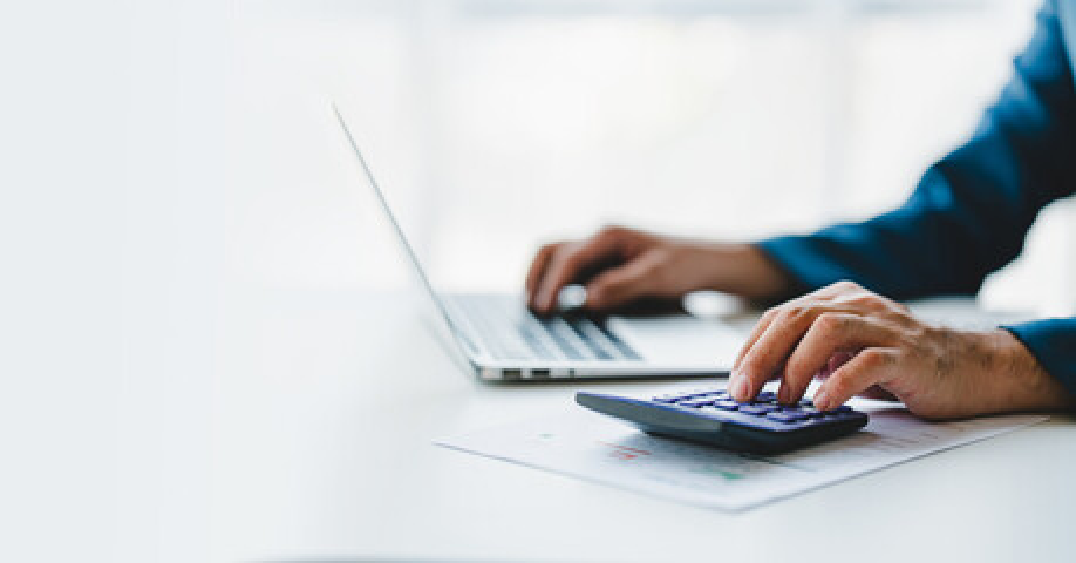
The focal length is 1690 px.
Say the depth of the paper document seen at [711, 465].
(A) 84.7 cm (B) 54.0 cm

A

Compute the real length of the calculator keypad seen at [753, 407].
(A) 10.5 cm (B) 15.6 cm (C) 7.1 cm (D) 4.8 cm

A

Depth reading at the laptop keyboard seen at [535, 331]?
(A) 59.9 cm (B) 29.8 cm (C) 120.2 cm (D) 241.5 cm

C

Find the depth of the laptop seen at [568, 331].
(A) 121.0 cm (B) 248.9 cm (C) 58.8 cm

A

Distance between the calculator keypad seen at [753, 407] and the paper document seen at [711, 465] please
(A) 6.4 cm (B) 4.4 cm

A

